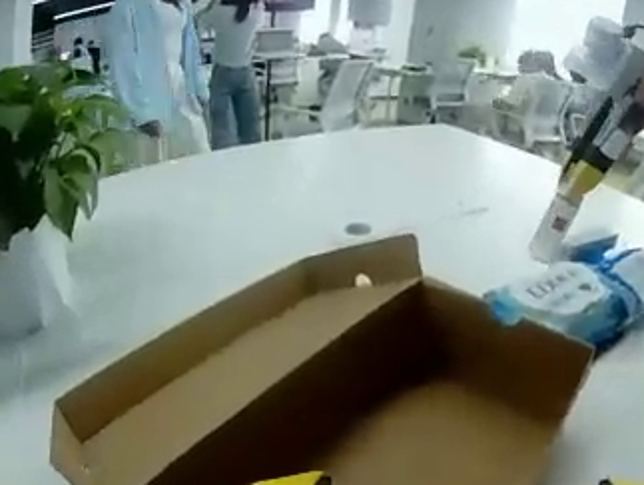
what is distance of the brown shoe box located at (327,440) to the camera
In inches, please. 11.6 in
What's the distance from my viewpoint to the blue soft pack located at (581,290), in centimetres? 34.9 cm
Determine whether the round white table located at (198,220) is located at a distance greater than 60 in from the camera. no
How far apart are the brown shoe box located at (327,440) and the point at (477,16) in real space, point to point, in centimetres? 659.1 cm
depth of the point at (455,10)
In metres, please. 5.722 m
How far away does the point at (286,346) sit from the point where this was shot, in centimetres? 30.8 cm
